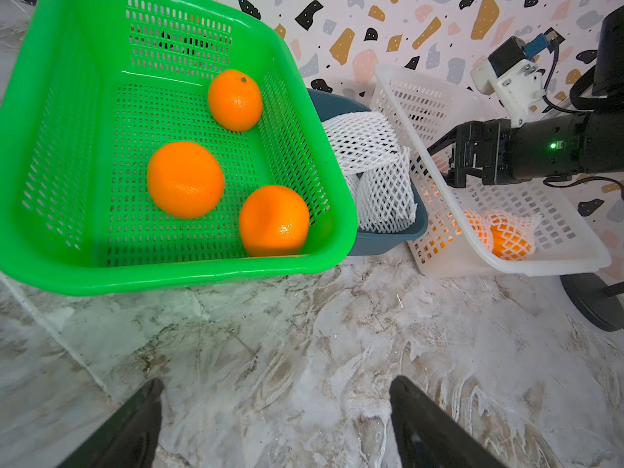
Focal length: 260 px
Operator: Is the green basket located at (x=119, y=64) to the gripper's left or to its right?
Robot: left
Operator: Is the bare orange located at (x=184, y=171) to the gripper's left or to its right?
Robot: left
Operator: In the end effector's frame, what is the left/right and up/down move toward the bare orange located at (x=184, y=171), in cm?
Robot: 8.3 left, then 3.4 up
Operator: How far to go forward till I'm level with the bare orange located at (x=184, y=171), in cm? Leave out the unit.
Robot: 18.0
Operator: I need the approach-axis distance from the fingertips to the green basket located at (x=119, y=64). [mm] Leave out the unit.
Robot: 343
